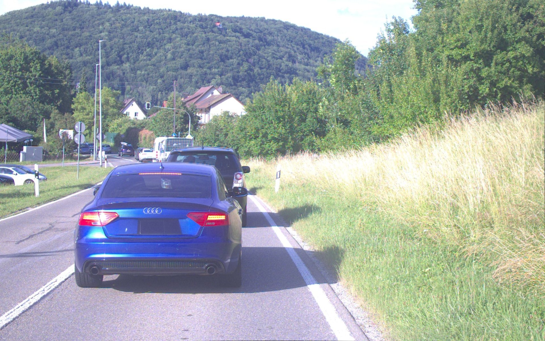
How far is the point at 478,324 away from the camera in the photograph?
778 cm

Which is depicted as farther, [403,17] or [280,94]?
[280,94]

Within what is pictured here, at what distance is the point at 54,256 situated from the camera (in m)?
14.0

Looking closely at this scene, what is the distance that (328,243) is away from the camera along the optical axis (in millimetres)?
15138

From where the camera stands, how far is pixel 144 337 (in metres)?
7.90

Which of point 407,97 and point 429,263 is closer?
point 429,263

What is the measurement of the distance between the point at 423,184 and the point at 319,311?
8.05 m

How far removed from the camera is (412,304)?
884 centimetres

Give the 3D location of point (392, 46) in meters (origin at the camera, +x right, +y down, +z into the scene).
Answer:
(5.80, -5.72, 46.49)

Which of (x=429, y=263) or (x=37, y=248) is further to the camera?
(x=37, y=248)

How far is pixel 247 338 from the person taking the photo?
26.1 ft

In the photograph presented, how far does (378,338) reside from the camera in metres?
8.18

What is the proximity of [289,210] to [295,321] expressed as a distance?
50.1 feet

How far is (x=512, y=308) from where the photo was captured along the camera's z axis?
310 inches

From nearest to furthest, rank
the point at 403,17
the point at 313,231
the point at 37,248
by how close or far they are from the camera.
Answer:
the point at 37,248
the point at 313,231
the point at 403,17

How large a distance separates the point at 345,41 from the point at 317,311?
4281 cm

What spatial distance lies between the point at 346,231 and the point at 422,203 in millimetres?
1955

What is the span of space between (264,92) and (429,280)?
65.5 metres

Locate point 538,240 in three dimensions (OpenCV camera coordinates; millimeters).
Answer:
(3070, 831, 11146)

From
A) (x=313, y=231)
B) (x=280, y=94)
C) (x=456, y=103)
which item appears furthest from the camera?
(x=280, y=94)

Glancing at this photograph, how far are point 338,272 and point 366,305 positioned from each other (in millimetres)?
2624

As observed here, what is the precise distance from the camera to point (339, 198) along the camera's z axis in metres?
25.9

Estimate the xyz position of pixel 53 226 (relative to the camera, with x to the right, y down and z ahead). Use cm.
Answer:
(-427, 117, 1909)
